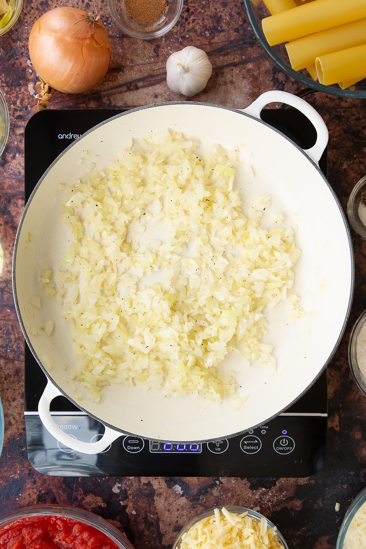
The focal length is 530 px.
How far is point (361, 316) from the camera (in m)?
0.52
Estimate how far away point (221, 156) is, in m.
0.51
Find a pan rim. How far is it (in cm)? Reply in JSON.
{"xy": [187, 104], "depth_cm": 48.1}
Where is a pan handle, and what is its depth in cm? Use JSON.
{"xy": [300, 107], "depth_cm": 47.2}
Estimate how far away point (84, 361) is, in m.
0.51
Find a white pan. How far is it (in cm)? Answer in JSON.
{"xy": [284, 330], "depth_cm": 51.7}
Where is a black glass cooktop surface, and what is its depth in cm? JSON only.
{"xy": [156, 457], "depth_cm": 51.7}
